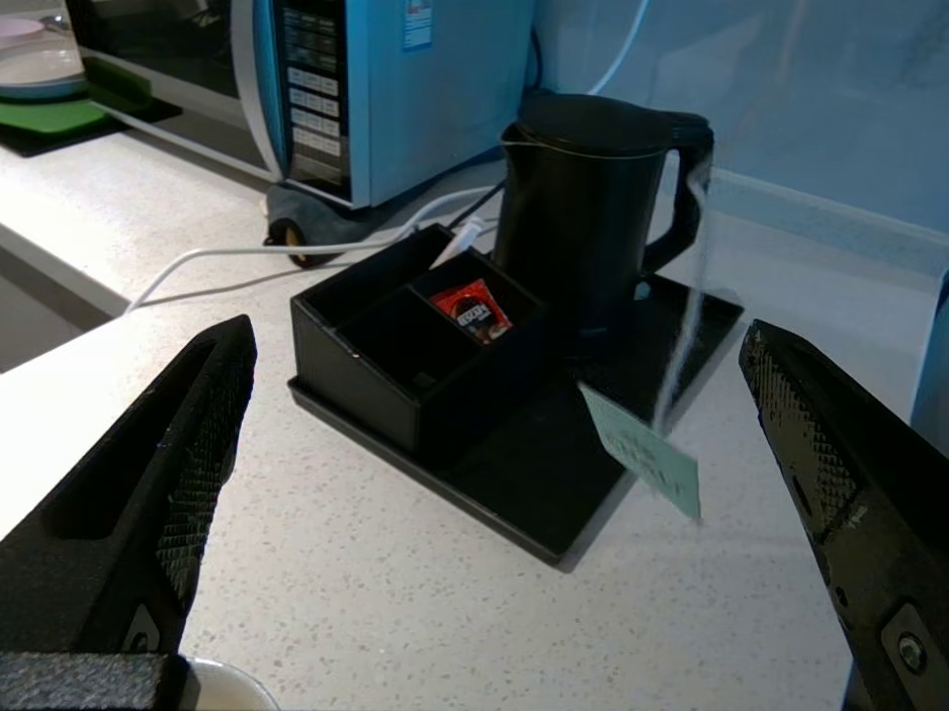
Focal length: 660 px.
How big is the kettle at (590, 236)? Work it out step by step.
True size ≈ 20.1 cm
Edges: (570, 354), (615, 99)
Size in the image = √((615 − 570)² + (354 − 99)²) = 259 px
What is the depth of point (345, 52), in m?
0.597
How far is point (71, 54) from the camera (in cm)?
101.3
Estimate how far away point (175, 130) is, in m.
0.806
